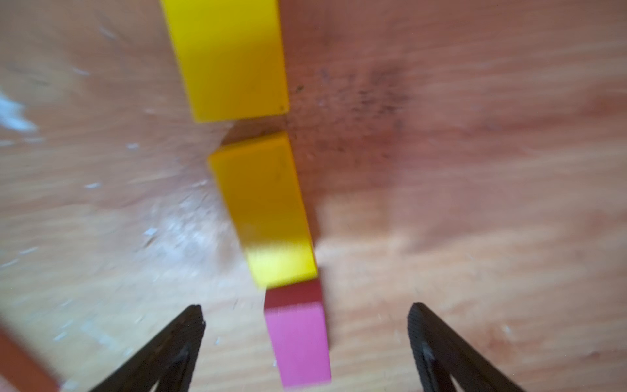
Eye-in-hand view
Let me know the depth of point column 379, row 225.
0.109m.
Let me know the depth of point column 411, row 157.
0.097m.
Let me know the depth of point column 55, row 217.
0.096m.
Let me know the depth of point column 486, row 312.
0.138m.
Let me know the depth of point column 516, row 94.
0.090m.
Let me know the depth of point column 548, row 166.
0.104m.
